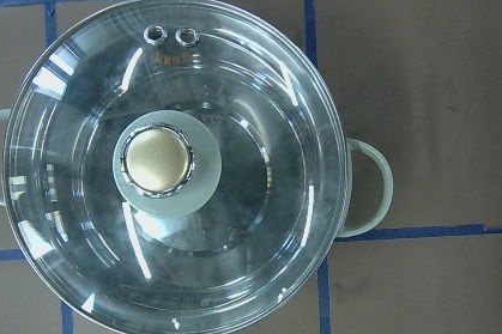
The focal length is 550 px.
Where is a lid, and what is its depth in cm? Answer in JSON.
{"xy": [179, 167], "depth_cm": 32.5}
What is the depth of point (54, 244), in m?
0.41
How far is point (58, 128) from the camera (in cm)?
41.0
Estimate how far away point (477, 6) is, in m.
0.51
